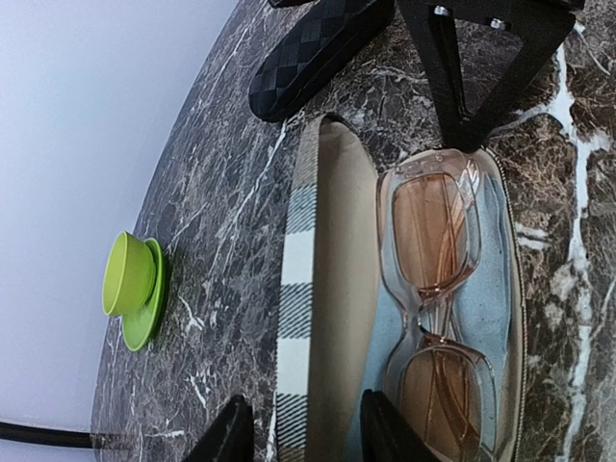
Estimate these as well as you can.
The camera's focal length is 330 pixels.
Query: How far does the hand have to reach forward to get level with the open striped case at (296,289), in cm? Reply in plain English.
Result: The axial distance from the jaws to the open striped case at (296,289) is 1.3 cm.
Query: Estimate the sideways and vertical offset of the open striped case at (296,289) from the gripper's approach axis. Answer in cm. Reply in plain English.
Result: Aligning the claw with the open striped case at (296,289) in the gripper's own frame takes 0.3 cm to the left and 3.6 cm up.
